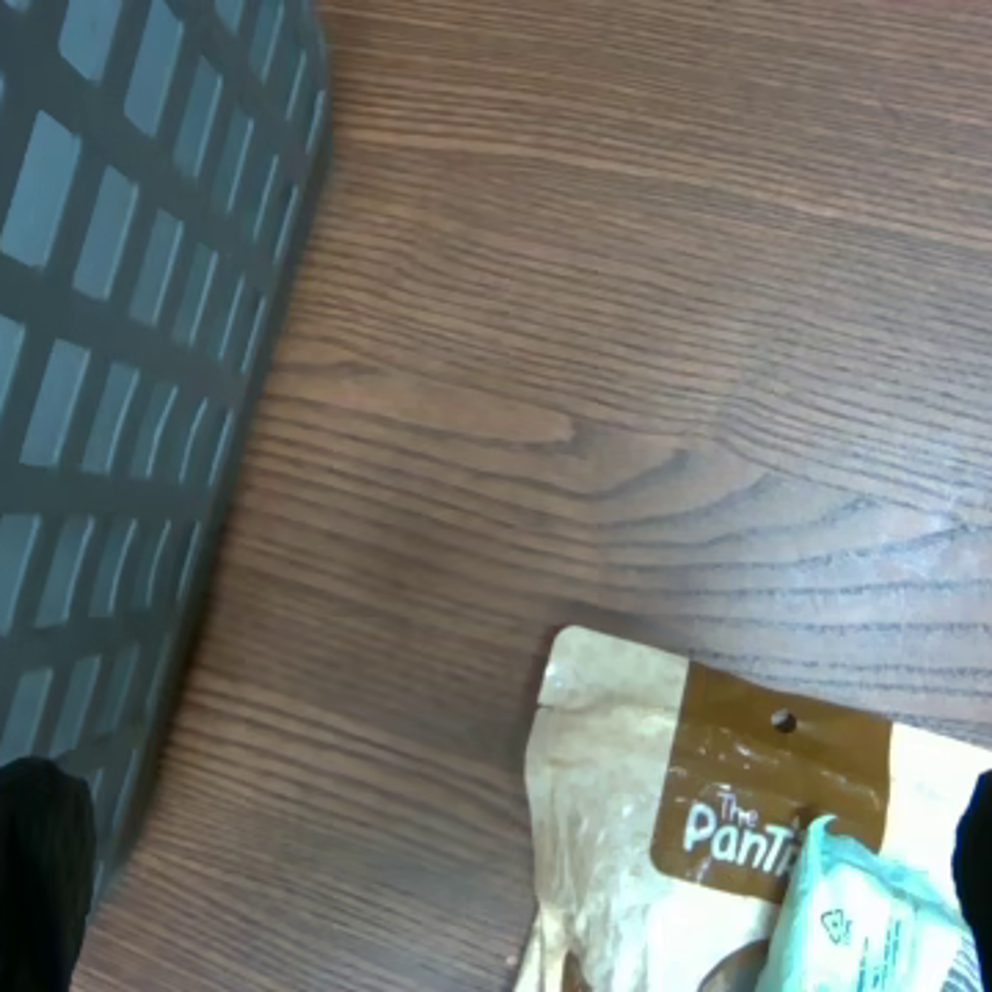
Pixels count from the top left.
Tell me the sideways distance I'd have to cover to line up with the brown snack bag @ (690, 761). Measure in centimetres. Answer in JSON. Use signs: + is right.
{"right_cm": 5.4}
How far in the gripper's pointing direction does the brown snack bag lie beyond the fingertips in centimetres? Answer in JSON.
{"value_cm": 13.8}
